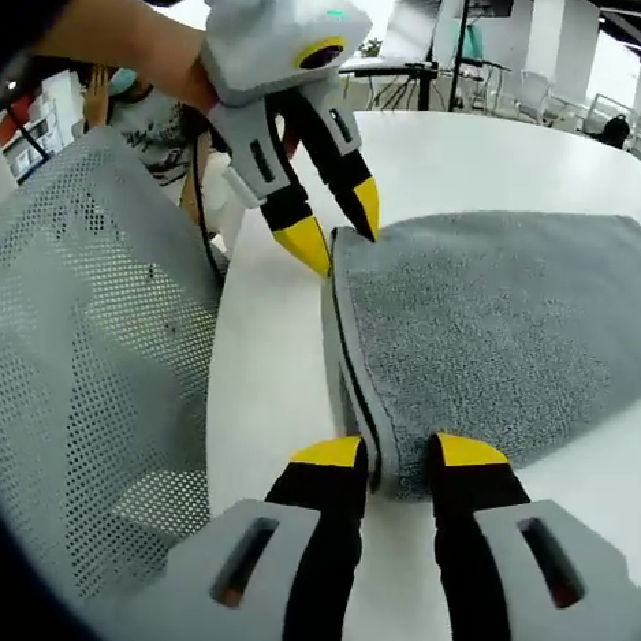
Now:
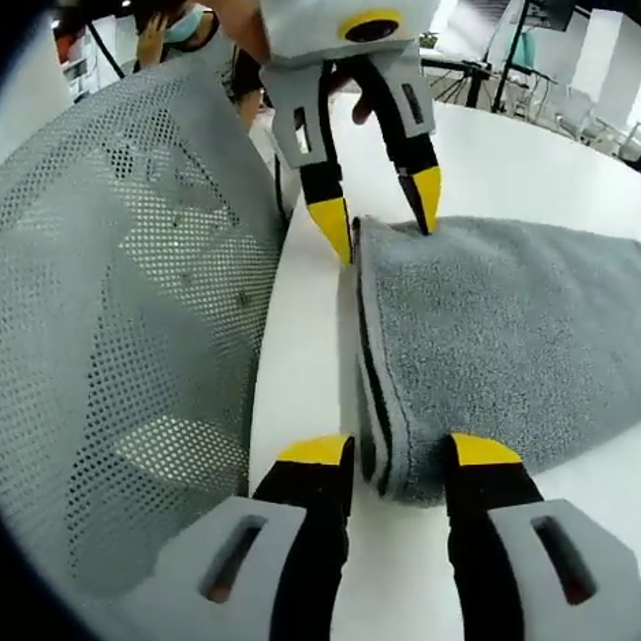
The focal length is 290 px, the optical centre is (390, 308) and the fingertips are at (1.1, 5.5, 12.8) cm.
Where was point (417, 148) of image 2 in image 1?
[351, 164]
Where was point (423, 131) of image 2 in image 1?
[353, 148]
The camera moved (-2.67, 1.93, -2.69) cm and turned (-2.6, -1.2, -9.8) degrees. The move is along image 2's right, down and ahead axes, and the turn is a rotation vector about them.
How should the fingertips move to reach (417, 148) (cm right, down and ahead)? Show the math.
In image 1: (351, 164)
Lens distortion: too large to triangulate
Estimated depth ≈ 16.1 cm
Right of the camera ≈ 1.7 cm
Down from the camera ≈ -10.0 cm
Offset = (right, down, depth) - fingertips = (1.7, -10.0, 16.1) - (1.1, 5.5, 12.8) = (0.6, -15.5, 3.3) cm
Between the fingers? no
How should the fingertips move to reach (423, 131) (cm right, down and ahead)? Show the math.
In image 1: (353, 148)
Lens distortion: too large to triangulate
Estimated depth ≈ 15.4 cm
Right of the camera ≈ 2.0 cm
Down from the camera ≈ -10.9 cm
Offset = (right, down, depth) - fingertips = (2.0, -10.9, 15.4) - (1.1, 5.5, 12.8) = (0.9, -16.4, 2.6) cm
Between the fingers? no
